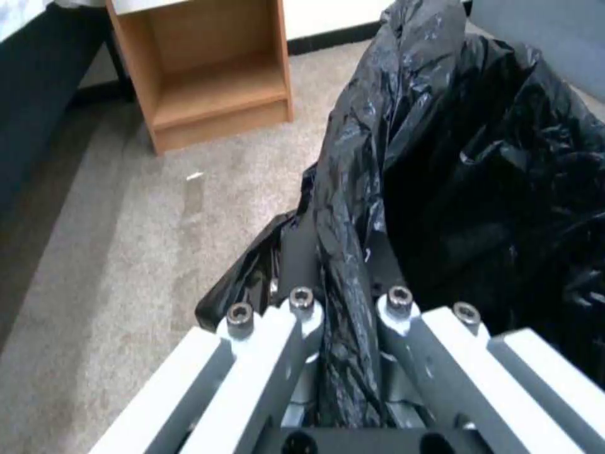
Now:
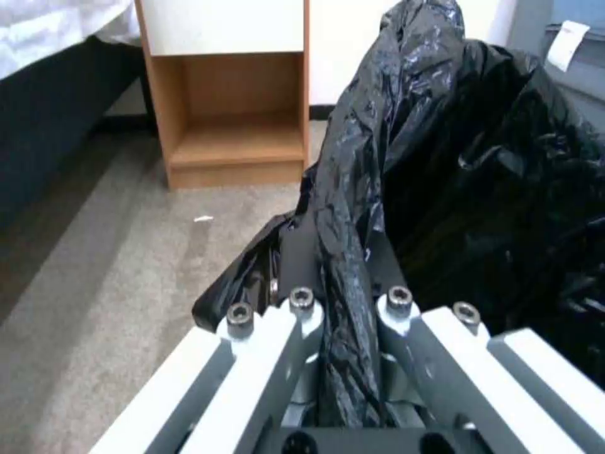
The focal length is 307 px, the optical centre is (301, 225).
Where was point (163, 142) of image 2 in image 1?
[142, 105]
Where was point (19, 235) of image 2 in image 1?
[14, 226]
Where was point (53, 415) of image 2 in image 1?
[86, 379]
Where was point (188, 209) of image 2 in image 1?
[179, 169]
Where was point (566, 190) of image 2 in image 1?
moved
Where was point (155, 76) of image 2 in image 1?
[124, 37]
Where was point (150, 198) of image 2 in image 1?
[139, 165]
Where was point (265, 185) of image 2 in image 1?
[251, 131]
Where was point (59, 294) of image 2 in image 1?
[67, 273]
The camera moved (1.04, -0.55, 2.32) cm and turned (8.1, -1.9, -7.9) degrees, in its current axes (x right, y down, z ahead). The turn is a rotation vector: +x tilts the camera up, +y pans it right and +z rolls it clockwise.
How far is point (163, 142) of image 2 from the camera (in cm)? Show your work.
In image 1: (142, 105)
Lens distortion: small, but non-square pixels can throw off triangulation
Depth ~ 81.7 cm
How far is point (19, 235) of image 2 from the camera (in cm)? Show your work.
In image 1: (14, 226)
Lens distortion: small
With the camera's turn undone = (14, 226) rotated by (-8.1, 1.9, 7.9) degrees = (32, 231)
Disparity in x = 32 - 19 = 13 px
Pixels from centre = 32 - 301 = -269 px
Depth = (focal length * move right - pixels from centre * move ahead) / disparity = (307 * 1.04 - (-269) * 2.32) / 13 = (319.28 - (-624.08)) / 13 = 943.36 / 13 = 72.6 cm
